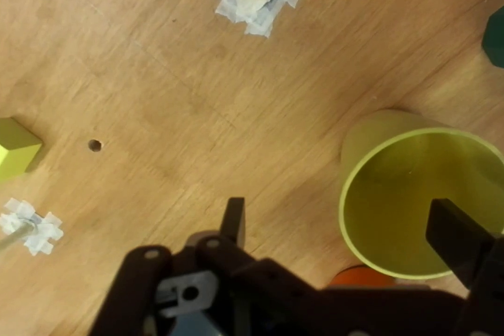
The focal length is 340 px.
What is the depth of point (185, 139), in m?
0.239
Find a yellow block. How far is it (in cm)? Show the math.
Pixel: (3, 153)
Edge pixels: (7, 117), (7, 178)
Apparent span = 178 - 117 = 61 px
Real span ~ 4.3 cm
Distance = focal length * real span / apparent span = 340 * 4.3 / 61 = 24.0 cm
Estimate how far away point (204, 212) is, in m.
0.261
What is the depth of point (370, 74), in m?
0.213
